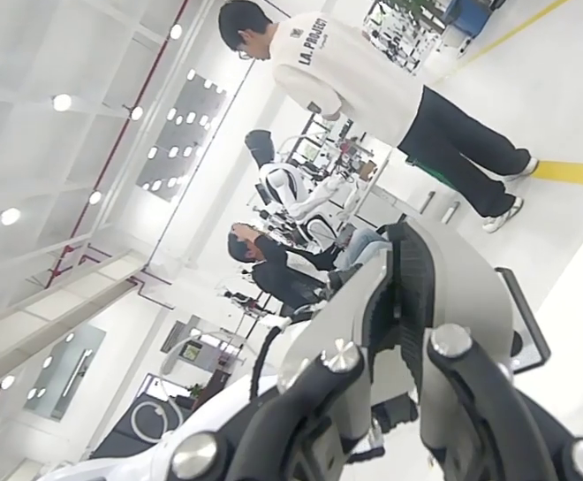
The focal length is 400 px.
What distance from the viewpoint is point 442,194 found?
110.64 inches

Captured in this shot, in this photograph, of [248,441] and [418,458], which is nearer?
[248,441]

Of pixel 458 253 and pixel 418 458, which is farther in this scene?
pixel 418 458

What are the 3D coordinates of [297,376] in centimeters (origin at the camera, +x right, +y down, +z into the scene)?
(0.2, 2.9, 8.7)

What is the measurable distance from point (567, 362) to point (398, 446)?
1.75m

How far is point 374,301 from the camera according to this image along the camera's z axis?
10.0cm

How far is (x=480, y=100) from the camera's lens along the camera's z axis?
10.399 feet

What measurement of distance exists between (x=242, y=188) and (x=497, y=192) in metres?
5.28

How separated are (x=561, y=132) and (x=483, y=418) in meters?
2.21

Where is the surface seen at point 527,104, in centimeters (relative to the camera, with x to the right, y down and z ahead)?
(153.3, -89.2, 226.0)

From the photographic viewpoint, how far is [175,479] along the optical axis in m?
0.07

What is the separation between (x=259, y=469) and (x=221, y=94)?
6.98 metres

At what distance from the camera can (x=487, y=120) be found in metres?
2.78

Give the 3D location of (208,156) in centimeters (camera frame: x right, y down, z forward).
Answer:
(-118.1, -131.2, 676.9)

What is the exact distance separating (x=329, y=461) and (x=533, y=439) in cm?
4.2

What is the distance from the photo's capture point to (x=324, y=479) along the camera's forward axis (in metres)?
0.08

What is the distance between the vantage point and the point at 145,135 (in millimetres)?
6602

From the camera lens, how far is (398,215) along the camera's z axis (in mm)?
2951

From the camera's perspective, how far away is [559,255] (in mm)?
1320

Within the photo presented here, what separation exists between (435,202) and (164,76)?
5.05 meters
